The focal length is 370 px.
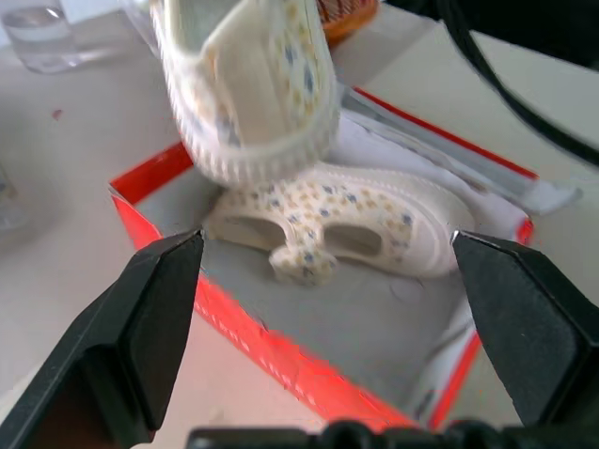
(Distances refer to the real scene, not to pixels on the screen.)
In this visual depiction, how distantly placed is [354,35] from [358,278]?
348 millimetres

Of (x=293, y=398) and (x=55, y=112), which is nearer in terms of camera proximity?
(x=293, y=398)

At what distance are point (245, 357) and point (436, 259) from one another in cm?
12.4

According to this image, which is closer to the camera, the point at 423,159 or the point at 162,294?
the point at 162,294

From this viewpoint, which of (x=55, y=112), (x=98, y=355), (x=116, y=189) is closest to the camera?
(x=98, y=355)

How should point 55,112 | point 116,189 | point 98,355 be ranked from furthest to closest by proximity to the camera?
point 55,112
point 116,189
point 98,355

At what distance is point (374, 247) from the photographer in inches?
8.71

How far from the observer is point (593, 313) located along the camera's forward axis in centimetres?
6.1

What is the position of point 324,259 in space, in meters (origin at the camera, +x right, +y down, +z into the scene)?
(0.014, 0.020, 0.207)

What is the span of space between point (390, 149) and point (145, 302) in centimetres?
19.9

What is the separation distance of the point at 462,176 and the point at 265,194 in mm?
115

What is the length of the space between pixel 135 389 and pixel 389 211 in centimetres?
16.9

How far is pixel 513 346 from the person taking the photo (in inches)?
2.97

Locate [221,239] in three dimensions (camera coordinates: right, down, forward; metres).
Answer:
(-0.049, 0.009, 0.231)

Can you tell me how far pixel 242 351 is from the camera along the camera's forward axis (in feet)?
0.710

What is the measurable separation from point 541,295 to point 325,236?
15.2cm

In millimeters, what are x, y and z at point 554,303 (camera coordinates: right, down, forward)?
(45, 14, 65)

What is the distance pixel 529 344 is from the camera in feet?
0.231

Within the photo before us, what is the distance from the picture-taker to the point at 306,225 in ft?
0.690

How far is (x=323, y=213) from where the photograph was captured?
211 mm

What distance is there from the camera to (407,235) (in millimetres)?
208

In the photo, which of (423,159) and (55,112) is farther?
(55,112)

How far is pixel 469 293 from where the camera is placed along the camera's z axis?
95mm
